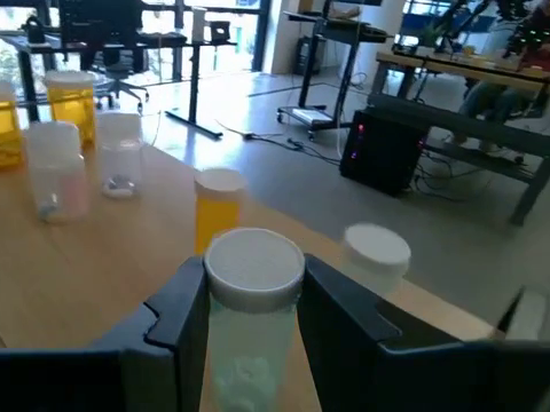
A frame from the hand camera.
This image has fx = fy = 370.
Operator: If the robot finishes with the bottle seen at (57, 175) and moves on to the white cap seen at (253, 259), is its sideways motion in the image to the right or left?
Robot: Right
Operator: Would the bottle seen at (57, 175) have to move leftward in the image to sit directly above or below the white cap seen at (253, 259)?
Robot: No
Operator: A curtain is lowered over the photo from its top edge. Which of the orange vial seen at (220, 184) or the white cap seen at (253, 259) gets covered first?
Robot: The orange vial
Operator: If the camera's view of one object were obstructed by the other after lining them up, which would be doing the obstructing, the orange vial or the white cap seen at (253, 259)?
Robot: The white cap
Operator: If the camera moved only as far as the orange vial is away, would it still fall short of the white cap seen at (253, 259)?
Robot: No
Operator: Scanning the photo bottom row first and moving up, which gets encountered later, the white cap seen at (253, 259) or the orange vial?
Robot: The orange vial
